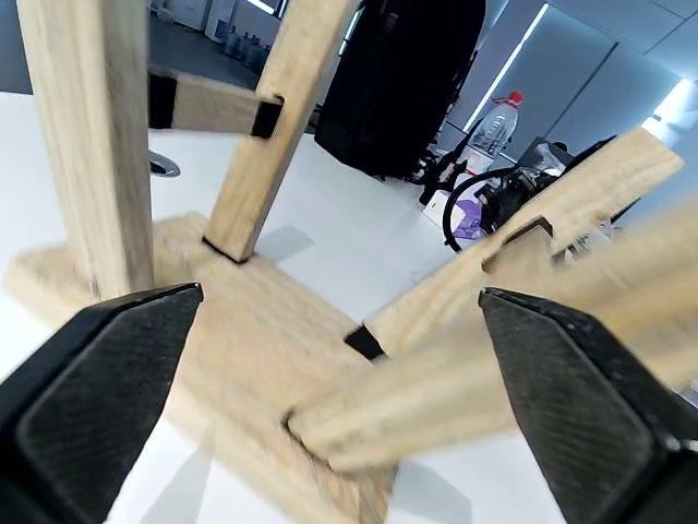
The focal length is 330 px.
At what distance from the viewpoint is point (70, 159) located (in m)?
0.14

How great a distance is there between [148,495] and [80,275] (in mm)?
122

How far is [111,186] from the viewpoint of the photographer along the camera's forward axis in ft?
0.46

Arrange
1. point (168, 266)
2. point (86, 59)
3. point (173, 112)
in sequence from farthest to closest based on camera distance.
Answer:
point (168, 266)
point (173, 112)
point (86, 59)

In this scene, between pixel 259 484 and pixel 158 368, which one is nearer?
pixel 158 368

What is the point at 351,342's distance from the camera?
10.31 inches

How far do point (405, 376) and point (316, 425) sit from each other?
0.196ft

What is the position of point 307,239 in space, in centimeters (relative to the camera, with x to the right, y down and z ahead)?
(-5.3, -4.8, 40.2)

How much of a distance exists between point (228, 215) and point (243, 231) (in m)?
0.02

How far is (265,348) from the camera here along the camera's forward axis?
0.22 meters

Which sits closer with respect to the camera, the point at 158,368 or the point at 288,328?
the point at 158,368

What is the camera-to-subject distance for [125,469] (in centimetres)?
6.7

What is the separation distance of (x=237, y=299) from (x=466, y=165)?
77.7 cm

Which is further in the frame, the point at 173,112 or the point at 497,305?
the point at 173,112

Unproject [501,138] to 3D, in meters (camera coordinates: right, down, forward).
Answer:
(0.388, -0.362, 0.851)

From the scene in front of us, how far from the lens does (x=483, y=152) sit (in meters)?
0.87

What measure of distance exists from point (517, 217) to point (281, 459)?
0.695 feet

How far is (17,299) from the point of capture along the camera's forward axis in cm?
17.7

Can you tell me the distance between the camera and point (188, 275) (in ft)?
0.78

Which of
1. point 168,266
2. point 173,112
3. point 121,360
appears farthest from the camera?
point 168,266

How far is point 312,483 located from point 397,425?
58 mm

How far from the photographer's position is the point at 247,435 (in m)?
0.17

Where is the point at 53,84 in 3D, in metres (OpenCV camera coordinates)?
(-0.109, -0.071, 0.119)
